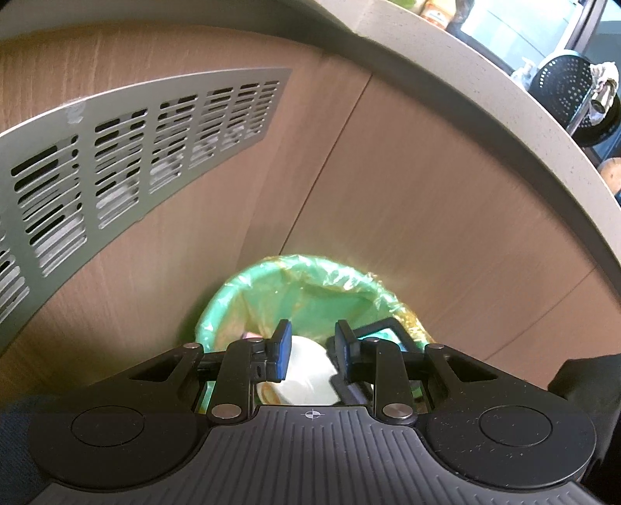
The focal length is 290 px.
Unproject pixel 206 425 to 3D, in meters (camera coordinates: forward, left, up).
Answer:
(0.057, 0.025, -0.040)

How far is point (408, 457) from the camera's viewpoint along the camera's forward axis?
0.045 metres

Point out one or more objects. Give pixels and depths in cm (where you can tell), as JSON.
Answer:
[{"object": "green-lined trash bin", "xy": [311, 295], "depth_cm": 39.3}, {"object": "black colander", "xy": [567, 93]}, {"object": "grey slotted vent panel", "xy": [128, 163], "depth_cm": 10.2}]

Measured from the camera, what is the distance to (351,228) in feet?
1.256

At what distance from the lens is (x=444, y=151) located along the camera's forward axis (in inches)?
11.57

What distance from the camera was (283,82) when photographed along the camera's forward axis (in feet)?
0.689

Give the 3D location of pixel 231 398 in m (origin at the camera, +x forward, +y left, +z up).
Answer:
(0.066, 0.020, -0.037)

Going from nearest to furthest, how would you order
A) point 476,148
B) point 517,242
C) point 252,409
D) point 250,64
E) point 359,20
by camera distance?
point 252,409
point 250,64
point 359,20
point 476,148
point 517,242

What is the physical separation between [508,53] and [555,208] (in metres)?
0.700

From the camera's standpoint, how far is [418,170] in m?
0.316

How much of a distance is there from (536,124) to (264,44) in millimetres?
296

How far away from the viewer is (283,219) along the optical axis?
40.1 cm

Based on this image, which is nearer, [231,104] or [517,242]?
[231,104]

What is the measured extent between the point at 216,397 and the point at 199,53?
135 millimetres

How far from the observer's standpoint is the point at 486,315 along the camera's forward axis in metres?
0.398

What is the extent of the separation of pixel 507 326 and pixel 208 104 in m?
0.506

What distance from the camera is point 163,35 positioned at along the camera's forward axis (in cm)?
7.3

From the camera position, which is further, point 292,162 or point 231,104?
point 292,162
